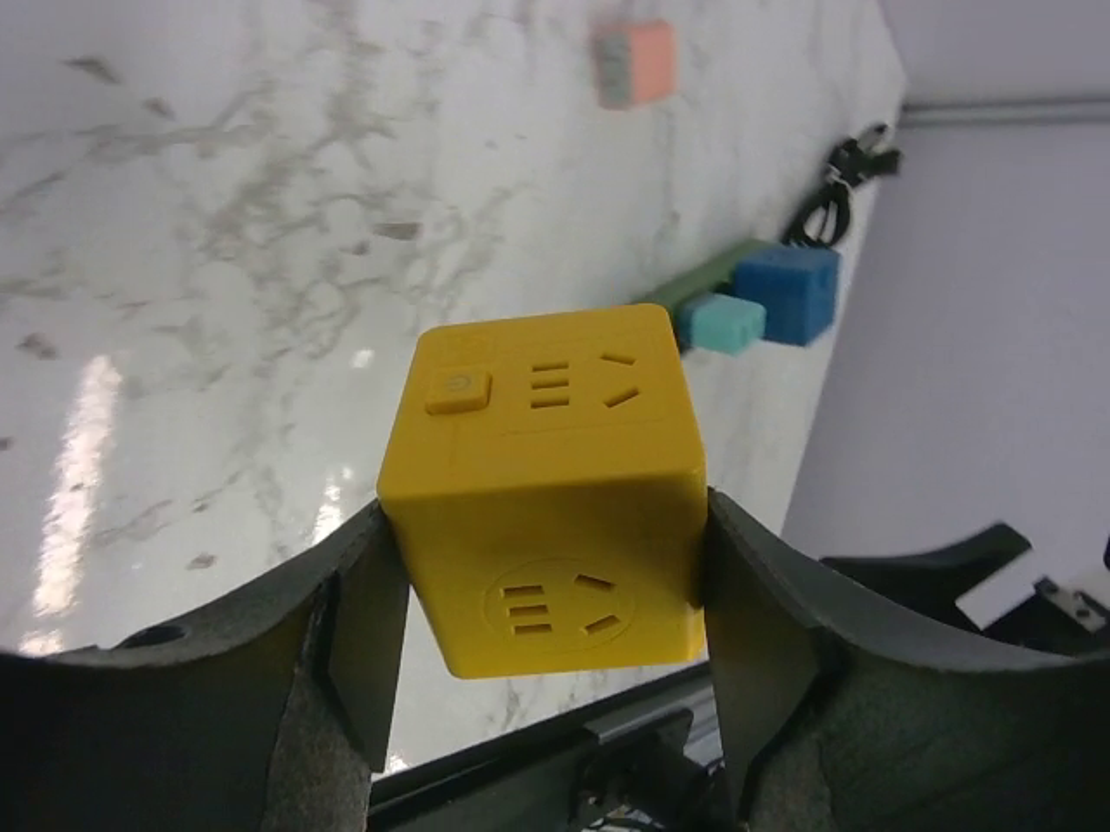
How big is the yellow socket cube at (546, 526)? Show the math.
Actual span ≈ 7.8 cm
Opposite edges: (526, 320), (561, 670)
Span in pixels = √((561 - 526)² + (670 - 320)²) = 352 px
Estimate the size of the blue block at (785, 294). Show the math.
Actual span ≈ 7.8 cm
Opposite edges: (732, 289), (836, 300)
Span in pixels = √((836 - 732)² + (300 - 289)²) = 105 px
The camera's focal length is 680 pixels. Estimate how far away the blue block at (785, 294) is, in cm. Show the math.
Distance from the camera = focal length × actual span / span in pixels = 680 × 7.8 / 105 = 50.5 cm
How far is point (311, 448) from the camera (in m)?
0.307
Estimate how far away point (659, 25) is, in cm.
38.3
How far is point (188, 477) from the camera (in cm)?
26.8
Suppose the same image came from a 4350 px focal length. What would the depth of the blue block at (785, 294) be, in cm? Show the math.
Distance from the camera = focal length × actual span / span in pixels = 4350 × 7.8 / 105 = 323.1 cm
